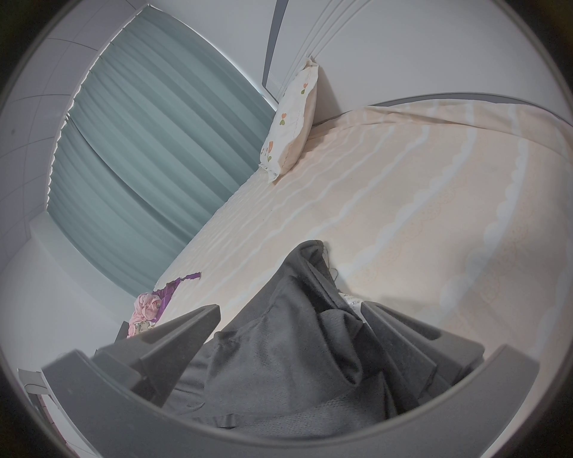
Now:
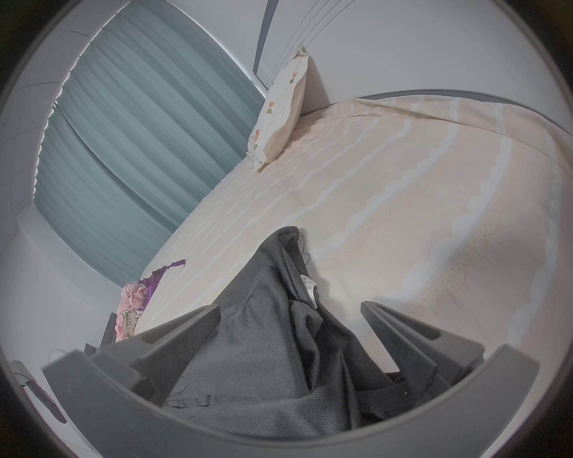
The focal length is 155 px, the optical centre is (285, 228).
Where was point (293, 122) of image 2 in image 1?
[306, 133]
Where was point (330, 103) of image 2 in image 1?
[342, 112]
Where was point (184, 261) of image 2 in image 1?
[200, 274]
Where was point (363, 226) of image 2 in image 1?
[394, 239]
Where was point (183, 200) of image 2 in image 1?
[197, 212]
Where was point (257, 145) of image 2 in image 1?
[271, 157]
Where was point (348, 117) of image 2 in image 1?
[362, 125]
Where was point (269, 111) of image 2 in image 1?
[282, 122]
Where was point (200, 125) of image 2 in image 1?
[212, 139]
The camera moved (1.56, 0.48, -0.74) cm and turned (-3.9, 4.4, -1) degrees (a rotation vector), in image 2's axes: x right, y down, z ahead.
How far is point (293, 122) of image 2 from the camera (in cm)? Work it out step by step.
Same point in image 1: (306, 133)
Lens distortion: too large to triangulate
Estimated depth ≈ 46.2 cm
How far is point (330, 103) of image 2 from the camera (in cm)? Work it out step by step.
Same point in image 1: (342, 112)
Lens distortion: too large to triangulate
Estimated depth ≈ 47.2 cm
